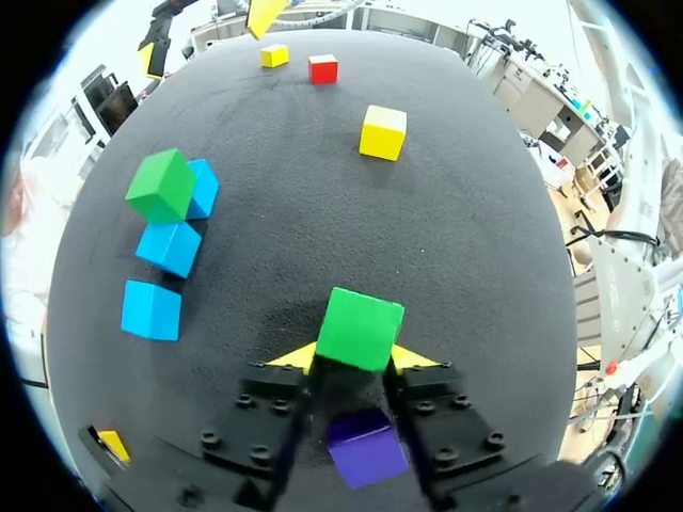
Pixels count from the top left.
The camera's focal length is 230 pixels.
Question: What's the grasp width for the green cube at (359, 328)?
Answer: That'd be about 1.2 inches.

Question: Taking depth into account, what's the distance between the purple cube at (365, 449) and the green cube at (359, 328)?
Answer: 2.3 inches

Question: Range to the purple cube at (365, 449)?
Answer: About 2.8 inches.

